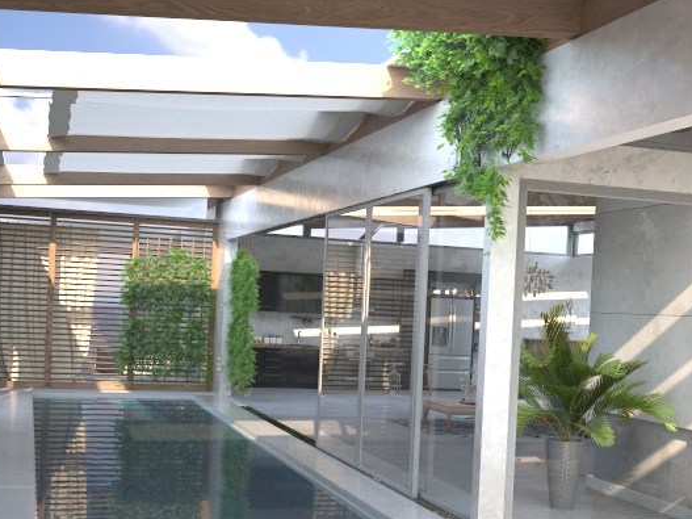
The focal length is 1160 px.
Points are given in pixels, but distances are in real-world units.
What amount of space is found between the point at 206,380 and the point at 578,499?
13530 millimetres

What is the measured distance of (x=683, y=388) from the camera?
9.08m

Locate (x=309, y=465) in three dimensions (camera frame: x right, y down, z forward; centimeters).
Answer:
(-38, 213, 1201)

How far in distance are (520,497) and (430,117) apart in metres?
3.43

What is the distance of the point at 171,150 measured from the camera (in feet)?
44.5

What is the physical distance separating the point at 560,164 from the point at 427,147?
5.59ft

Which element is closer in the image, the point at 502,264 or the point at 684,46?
the point at 684,46

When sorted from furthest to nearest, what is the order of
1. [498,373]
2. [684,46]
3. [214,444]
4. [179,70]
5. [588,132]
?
1. [214,444]
2. [179,70]
3. [498,373]
4. [588,132]
5. [684,46]

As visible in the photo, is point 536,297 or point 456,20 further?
point 536,297

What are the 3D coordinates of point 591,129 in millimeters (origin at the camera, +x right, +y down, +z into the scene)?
(1508, -801, 7110)

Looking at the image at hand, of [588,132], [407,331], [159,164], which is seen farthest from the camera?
[159,164]

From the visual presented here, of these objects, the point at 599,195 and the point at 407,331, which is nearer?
the point at 599,195

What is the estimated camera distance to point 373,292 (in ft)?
38.2

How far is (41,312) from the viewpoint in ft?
70.2

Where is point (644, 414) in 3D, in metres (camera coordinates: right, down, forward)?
(2.35, 1.22, 8.98)

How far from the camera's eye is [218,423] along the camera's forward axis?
1646cm

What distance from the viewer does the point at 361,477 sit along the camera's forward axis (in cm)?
1129

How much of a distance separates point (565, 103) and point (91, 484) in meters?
5.80

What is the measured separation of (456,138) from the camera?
9.08m

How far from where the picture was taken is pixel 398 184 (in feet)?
36.0

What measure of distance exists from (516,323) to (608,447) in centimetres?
127

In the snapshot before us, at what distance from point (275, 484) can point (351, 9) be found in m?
5.48

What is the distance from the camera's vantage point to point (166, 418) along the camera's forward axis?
16.9 metres
